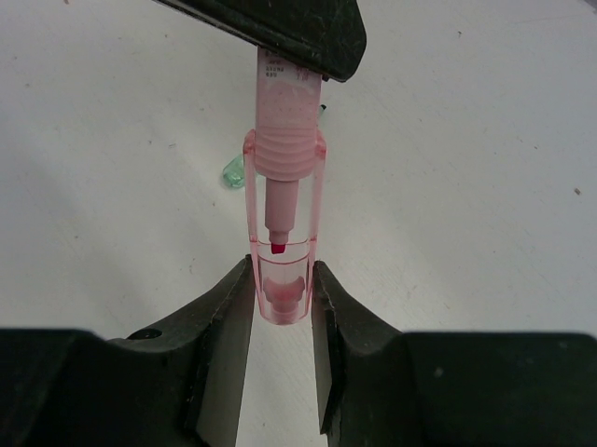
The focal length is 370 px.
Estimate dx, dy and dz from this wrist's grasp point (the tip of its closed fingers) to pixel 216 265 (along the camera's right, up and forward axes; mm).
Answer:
(-57, -12, 135)

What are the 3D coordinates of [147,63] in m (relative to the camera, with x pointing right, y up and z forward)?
(-0.143, 0.157, 0.343)

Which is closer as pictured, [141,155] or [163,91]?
[141,155]

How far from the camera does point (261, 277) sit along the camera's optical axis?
13.9cm

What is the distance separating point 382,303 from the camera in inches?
11.32

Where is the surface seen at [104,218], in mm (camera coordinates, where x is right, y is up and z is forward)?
(-155, 9, 289)

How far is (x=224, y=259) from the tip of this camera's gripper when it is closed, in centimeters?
14.7

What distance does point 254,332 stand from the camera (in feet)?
0.89

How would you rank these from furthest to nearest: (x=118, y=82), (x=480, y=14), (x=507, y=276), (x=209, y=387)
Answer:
(x=480, y=14) → (x=118, y=82) → (x=507, y=276) → (x=209, y=387)

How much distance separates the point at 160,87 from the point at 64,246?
165 mm

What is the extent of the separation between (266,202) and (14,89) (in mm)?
331

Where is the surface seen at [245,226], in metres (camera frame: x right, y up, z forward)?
(-0.043, 0.002, 0.298)

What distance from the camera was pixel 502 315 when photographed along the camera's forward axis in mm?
294

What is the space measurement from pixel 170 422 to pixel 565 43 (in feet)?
1.75

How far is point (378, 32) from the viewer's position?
38.6cm

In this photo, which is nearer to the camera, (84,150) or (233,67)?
(84,150)

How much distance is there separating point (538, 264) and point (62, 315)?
0.38m

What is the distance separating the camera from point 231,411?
102 millimetres

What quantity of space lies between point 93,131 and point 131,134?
32mm

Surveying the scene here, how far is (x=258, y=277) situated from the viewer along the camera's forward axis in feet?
0.46

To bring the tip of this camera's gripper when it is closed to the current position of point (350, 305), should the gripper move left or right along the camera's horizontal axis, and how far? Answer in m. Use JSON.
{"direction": "right", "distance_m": 0.020}

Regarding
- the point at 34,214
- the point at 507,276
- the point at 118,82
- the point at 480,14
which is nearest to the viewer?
the point at 34,214

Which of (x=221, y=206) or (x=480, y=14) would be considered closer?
(x=221, y=206)

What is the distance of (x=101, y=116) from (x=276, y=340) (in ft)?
0.81

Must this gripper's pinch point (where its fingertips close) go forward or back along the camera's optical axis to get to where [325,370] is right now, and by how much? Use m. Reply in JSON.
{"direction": "back", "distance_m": 0.057}

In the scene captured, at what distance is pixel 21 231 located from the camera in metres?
0.28

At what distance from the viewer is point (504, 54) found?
1.293 ft
